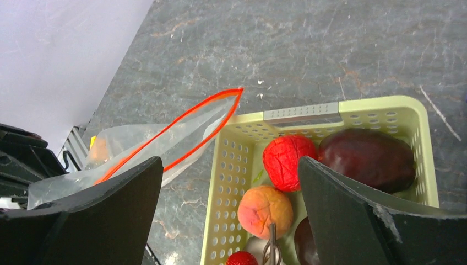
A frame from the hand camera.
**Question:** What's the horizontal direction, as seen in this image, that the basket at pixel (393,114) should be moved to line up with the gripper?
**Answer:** left

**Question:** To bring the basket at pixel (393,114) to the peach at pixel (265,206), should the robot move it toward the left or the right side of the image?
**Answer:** left

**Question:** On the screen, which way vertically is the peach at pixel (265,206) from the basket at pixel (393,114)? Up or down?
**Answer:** down

